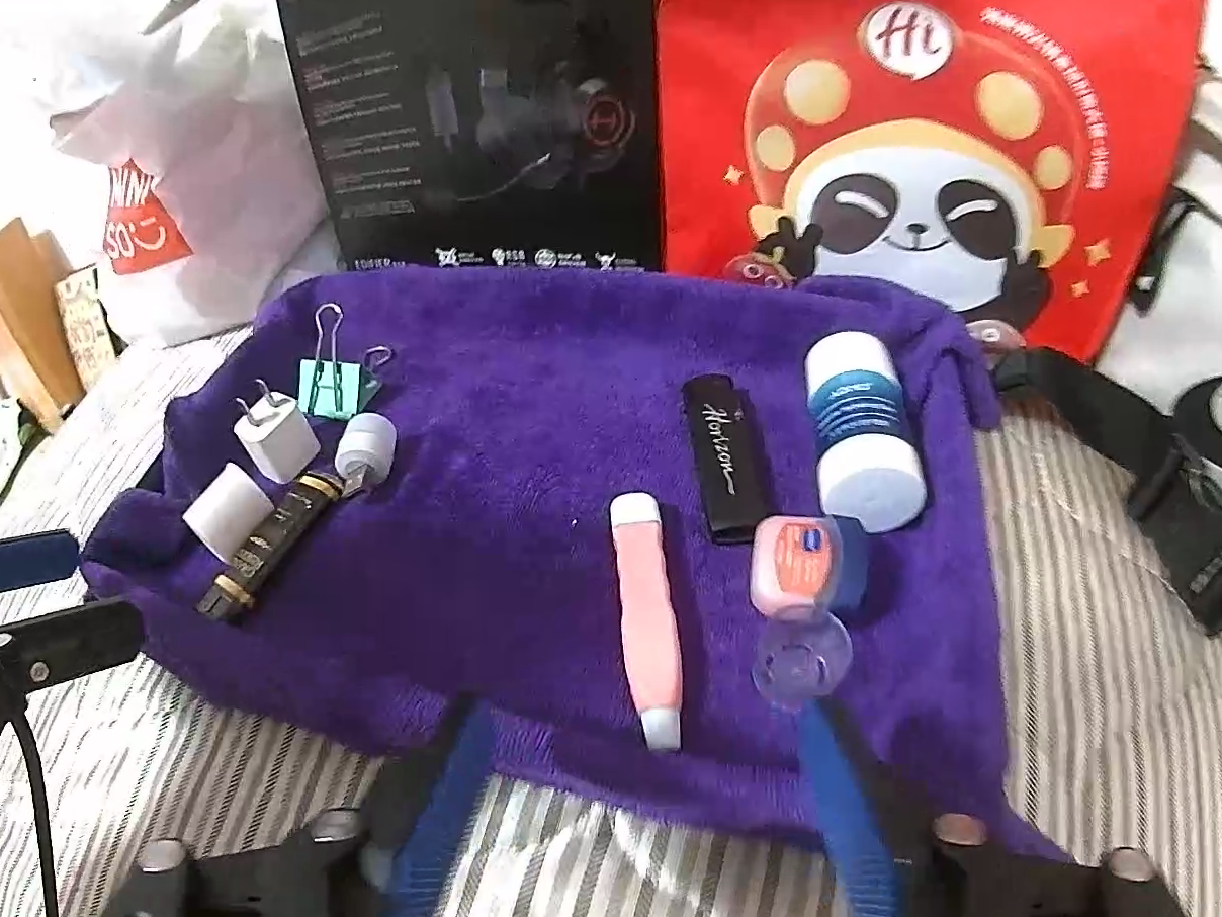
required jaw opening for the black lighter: 23 mm
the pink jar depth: 183 mm
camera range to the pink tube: 184 mm
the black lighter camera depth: 221 mm
